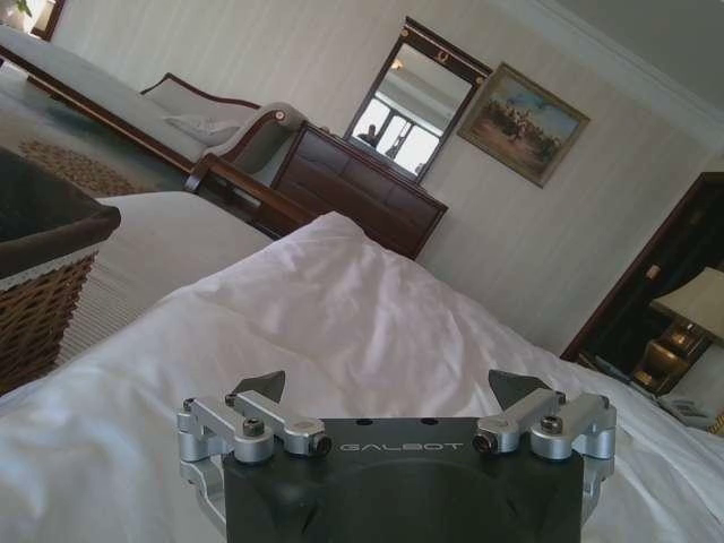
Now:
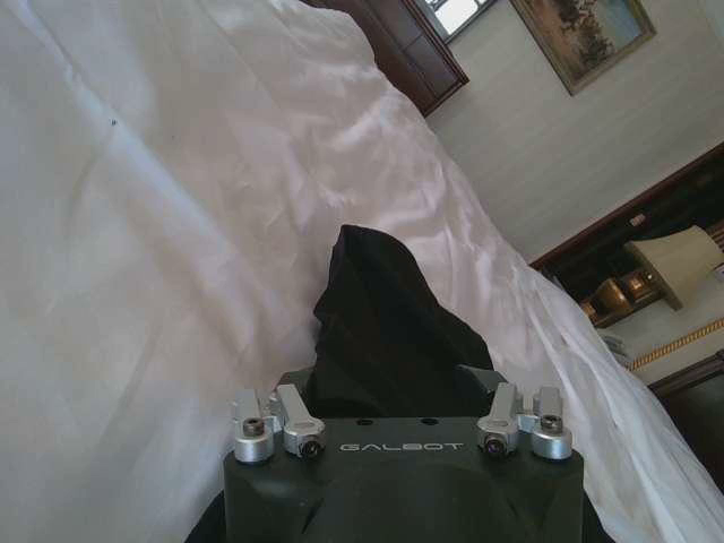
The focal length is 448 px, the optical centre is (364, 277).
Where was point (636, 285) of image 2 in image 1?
[680, 339]
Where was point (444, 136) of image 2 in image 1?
[443, 256]
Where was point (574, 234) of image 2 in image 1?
[598, 304]
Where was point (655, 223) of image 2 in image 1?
[668, 274]
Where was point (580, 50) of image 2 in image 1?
[533, 151]
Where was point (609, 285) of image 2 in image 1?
[653, 347]
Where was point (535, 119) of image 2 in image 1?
[518, 216]
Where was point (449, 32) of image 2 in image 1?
[416, 173]
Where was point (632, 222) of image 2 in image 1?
[649, 275]
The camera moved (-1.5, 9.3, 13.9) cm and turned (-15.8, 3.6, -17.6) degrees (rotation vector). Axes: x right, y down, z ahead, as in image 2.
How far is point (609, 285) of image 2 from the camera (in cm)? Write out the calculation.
Match in image 1: (653, 347)
Lens distortion: small
With the camera's turn undone = (653, 347) rotated by (15.8, -3.6, 17.6) degrees = (593, 299)
Shift in x = 593 - 609 = -16 px
Pixels from centre = 593 - 364 = 229 px
Depth = (focal length * move right - pixels from centre * move ahead) / shift = (448 * (-1.5) - 229 * 13.9) / (-16) = (-672 - 3183.1) / (-16) = -3855.1 / (-16) = 240.9 cm
